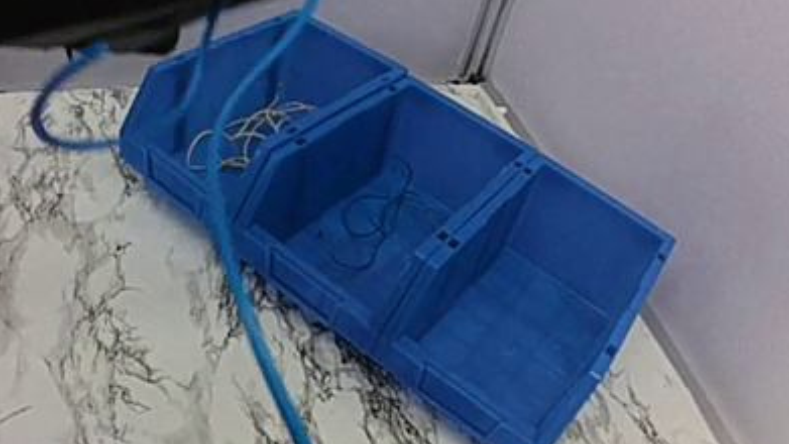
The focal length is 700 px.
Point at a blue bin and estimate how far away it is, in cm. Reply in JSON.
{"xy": [515, 319], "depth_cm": 61.5}
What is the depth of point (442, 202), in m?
0.71
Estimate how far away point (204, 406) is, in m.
0.50
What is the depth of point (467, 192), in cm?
68.4
